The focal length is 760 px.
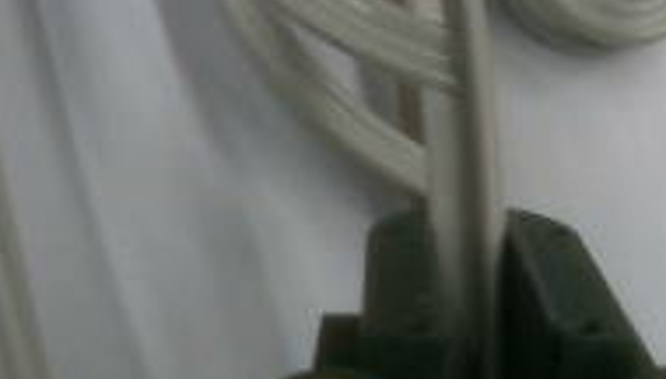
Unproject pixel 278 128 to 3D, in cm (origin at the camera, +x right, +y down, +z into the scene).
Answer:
(-1.1, -1.3, 16.8)

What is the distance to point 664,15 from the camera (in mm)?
199

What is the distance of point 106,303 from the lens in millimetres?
148

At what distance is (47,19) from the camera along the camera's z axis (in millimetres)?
159

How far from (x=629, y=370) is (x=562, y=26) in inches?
5.37

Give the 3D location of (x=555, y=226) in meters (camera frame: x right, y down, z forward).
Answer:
(0.030, 0.005, 0.100)

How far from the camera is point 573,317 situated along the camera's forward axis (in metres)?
0.08

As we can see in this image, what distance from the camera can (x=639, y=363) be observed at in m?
0.07

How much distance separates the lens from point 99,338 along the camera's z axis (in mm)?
146

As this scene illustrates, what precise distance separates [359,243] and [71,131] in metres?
0.06

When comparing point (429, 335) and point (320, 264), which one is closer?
point (429, 335)

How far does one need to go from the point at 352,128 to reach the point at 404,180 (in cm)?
1.6

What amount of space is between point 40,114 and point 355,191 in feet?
0.21

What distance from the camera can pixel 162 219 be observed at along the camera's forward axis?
15.5 centimetres

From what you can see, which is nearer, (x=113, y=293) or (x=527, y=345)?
(x=527, y=345)

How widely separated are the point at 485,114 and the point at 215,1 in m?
0.07

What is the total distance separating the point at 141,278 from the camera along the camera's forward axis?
0.15 meters

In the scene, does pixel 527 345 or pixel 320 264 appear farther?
pixel 320 264

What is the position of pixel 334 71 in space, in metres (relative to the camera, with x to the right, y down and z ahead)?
(0.001, -0.026, 0.171)

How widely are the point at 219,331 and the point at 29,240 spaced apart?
0.04m

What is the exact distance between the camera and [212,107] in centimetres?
16.4
